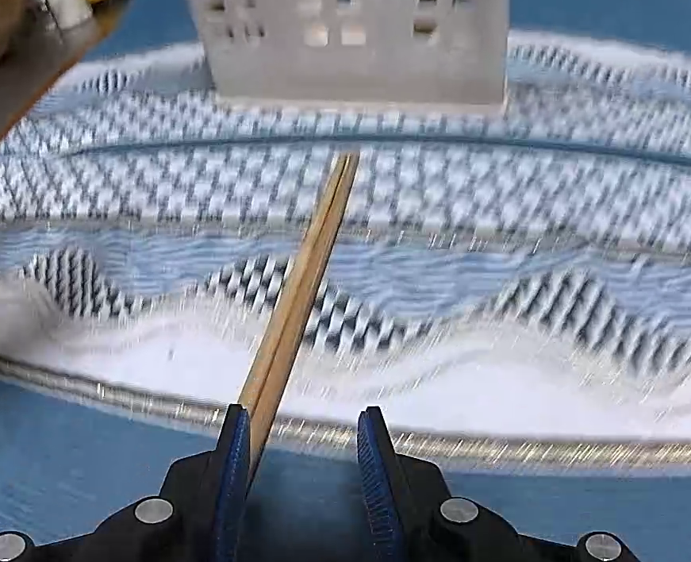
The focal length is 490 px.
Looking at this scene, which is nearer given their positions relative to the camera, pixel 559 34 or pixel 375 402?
pixel 375 402

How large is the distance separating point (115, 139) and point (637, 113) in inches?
13.81

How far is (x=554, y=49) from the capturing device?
0.325 metres

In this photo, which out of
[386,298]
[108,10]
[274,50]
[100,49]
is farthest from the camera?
[108,10]

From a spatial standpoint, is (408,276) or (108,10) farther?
(108,10)

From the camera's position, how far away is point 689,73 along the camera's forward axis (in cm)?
29.8

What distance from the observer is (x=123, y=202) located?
264 mm

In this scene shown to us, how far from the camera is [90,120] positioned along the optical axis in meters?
0.325

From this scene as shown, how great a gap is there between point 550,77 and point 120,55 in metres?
0.391

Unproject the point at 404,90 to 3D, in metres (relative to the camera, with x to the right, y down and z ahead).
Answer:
(0.036, -0.111, 0.271)

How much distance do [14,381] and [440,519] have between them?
217 millimetres

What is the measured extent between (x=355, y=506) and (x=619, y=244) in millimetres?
167

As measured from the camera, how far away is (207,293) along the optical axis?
0.713 feet

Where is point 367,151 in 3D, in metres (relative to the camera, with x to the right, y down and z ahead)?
(0.013, -0.071, 0.264)

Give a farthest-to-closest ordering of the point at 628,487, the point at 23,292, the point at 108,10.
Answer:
1. the point at 108,10
2. the point at 23,292
3. the point at 628,487

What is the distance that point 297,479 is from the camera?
162mm

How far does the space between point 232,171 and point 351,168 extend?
6.8 cm

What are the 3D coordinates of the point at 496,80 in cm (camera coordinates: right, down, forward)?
(8.9, -11.5, 25.6)

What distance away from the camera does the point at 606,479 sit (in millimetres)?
147

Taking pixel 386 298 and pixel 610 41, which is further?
pixel 610 41

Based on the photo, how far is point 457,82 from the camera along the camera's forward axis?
0.854 feet

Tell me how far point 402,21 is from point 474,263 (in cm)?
13.5

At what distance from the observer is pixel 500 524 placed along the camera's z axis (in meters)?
0.074
